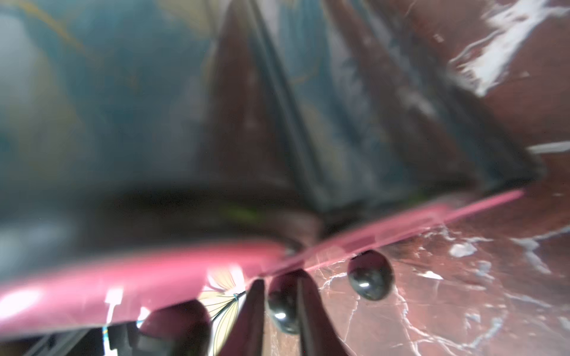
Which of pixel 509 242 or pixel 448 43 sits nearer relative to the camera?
pixel 509 242

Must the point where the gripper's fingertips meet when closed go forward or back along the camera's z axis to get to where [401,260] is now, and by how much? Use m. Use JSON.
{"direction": "forward", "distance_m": 0.057}

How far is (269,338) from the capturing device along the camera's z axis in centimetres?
38.1

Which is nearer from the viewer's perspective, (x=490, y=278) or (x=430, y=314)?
(x=490, y=278)

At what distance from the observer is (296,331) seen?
0.097 meters

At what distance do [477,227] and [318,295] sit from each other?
104 millimetres

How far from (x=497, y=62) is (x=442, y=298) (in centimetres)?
13.2

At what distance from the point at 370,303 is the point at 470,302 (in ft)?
0.254

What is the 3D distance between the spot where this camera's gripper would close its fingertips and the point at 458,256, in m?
0.111

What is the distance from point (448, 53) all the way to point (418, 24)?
0.102 ft

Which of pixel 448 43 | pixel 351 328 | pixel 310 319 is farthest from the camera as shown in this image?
pixel 351 328

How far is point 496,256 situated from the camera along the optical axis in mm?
107

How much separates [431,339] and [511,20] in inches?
7.08

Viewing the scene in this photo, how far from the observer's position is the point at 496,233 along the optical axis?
106mm

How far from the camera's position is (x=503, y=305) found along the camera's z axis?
0.344 ft

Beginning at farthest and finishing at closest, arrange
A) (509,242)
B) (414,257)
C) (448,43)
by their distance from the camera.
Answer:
(414,257) > (448,43) > (509,242)

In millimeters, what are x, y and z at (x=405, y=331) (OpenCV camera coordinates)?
(95, 110, 151)

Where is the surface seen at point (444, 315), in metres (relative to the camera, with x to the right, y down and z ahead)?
(0.106, 0.084, 0.128)

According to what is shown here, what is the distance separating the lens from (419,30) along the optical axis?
0.136 m

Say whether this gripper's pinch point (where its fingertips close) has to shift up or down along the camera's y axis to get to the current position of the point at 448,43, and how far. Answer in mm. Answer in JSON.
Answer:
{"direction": "up", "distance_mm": 126}

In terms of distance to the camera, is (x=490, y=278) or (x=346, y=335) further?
(x=346, y=335)

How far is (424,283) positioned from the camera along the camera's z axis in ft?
0.454

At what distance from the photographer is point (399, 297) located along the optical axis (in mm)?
154

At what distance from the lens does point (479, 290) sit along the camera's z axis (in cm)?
11.3

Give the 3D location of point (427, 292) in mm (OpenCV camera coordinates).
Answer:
(101, 75, 136)

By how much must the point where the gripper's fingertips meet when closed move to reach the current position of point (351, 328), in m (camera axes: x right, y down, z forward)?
(0.070, 0.091, 0.103)

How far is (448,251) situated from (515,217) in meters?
0.037
